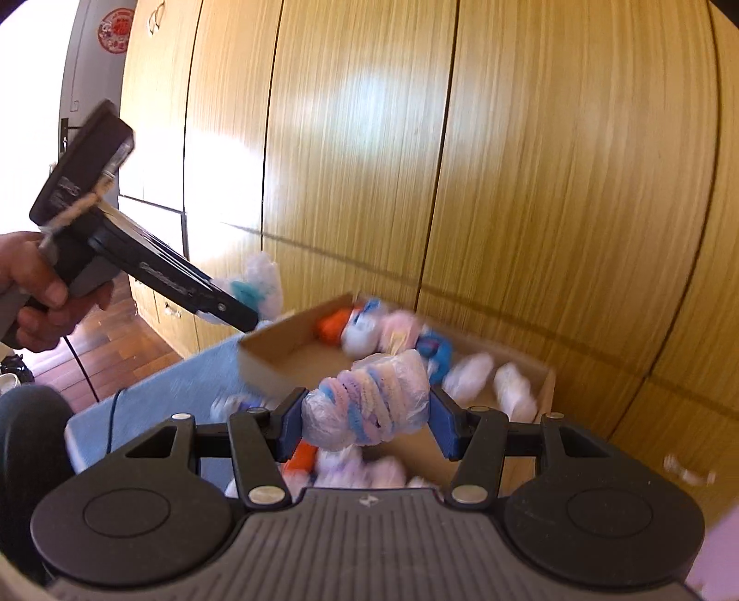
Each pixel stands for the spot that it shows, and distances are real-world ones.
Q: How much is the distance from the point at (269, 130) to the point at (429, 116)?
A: About 0.31 meters, straight-line.
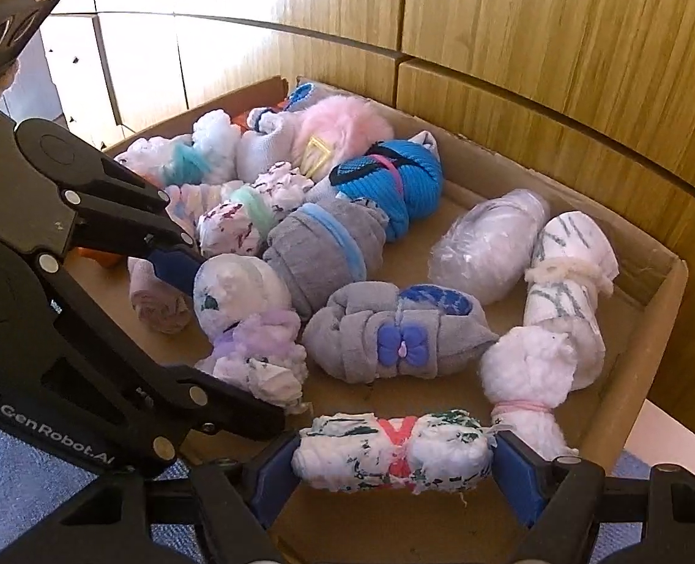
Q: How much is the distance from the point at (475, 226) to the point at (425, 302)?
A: About 0.06 meters, straight-line.
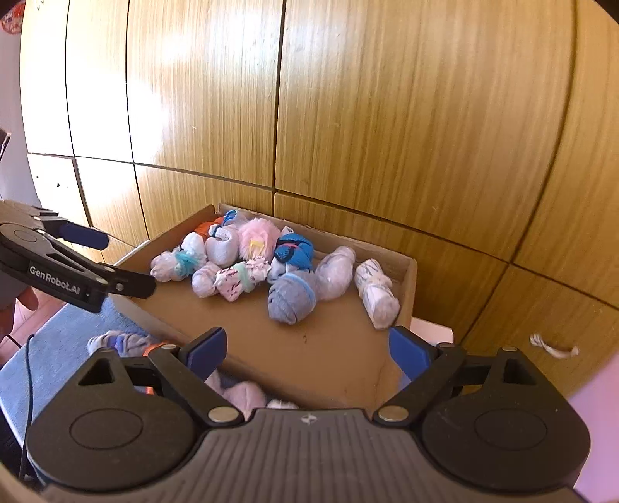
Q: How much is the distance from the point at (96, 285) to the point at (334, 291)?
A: About 0.25 meters, straight-line.
